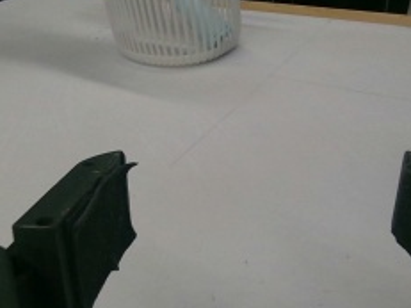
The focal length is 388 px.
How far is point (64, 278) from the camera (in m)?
0.070
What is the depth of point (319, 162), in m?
0.224
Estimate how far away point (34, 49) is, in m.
0.415
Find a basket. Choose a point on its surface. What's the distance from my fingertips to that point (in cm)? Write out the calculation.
Where the fingertips would meet: at (261, 195), depth ≈ 11.2 cm
Basket: at (168, 7), depth ≈ 30.7 cm
Ahead = object depth - fingertip depth = 30.7 - 11.2 = 19.5 cm
Right of the fingertips ≈ -5.8 cm
Down from the fingertips ≈ -13.5 cm
Straight-line distance = sqrt(ahead^2 + right^2 + down^2) = sqrt(19.5^2 + (-5.8)^2 + (-13.5)^2) = 24.4 cm
